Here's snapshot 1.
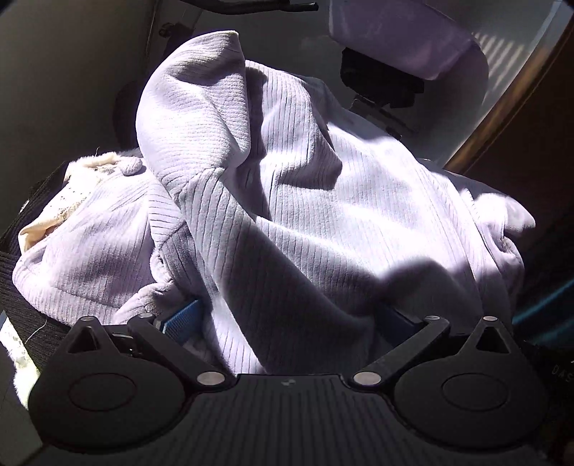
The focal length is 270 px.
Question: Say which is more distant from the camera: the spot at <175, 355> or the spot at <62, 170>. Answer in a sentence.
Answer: I'd go with the spot at <62, 170>.

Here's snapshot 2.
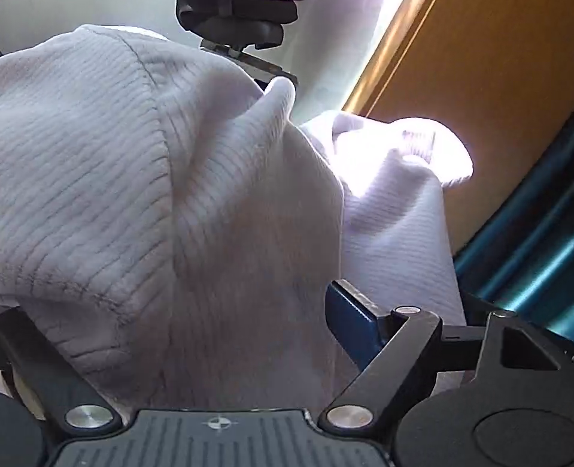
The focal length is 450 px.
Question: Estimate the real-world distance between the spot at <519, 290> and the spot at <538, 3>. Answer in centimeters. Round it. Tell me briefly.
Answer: Roughly 43 centimetres in a straight line.

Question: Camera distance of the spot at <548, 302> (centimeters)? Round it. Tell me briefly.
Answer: Roughly 63 centimetres.

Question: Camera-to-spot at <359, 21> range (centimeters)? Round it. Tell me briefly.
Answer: 64 centimetres or so.

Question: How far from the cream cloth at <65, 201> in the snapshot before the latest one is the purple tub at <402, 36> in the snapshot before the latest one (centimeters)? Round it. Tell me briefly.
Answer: About 64 centimetres, straight-line.

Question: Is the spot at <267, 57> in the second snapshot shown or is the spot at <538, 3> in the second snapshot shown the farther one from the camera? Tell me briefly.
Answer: the spot at <267, 57> in the second snapshot shown

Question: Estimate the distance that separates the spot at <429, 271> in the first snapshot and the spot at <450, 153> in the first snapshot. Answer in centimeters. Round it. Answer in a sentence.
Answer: I get 45 centimetres.

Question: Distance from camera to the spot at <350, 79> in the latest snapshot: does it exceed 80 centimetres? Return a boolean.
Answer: False

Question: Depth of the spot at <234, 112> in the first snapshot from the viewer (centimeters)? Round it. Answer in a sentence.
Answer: It's roughly 15 centimetres from the lens.

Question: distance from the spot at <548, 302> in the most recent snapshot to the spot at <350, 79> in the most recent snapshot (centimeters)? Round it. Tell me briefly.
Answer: About 47 centimetres apart.

